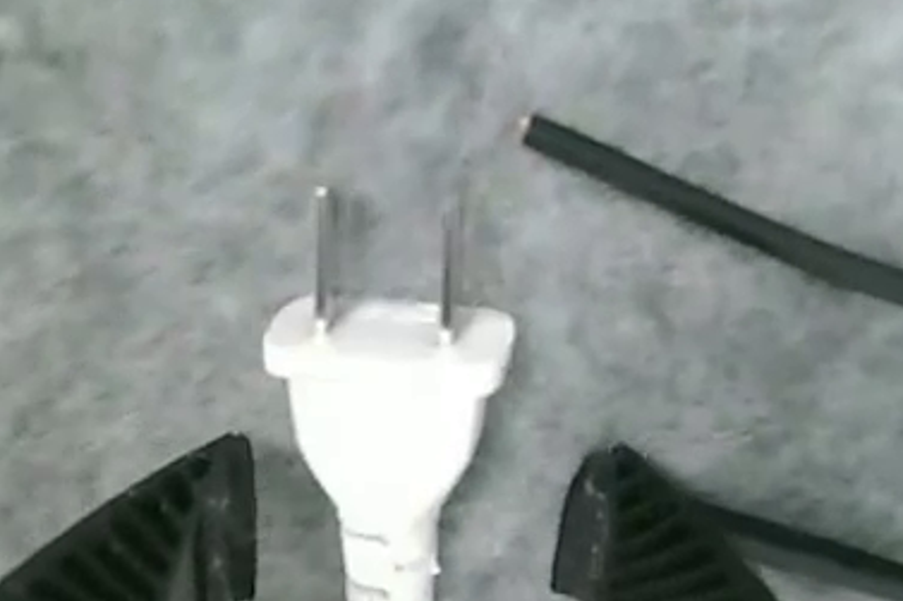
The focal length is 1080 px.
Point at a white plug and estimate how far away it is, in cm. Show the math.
Location: (389, 377)
Opposite edges: (291, 389), (475, 444)
Size in the image = √((475 - 291)² + (444 - 389)²) = 192 px
True size ≈ 2.1 cm
Distance from the camera = focal length · true size / size in the image = 1080 · 2.1 / 192 = 11.8 cm
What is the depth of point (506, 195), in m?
0.112
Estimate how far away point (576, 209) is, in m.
0.112
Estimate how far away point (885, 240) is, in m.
0.109
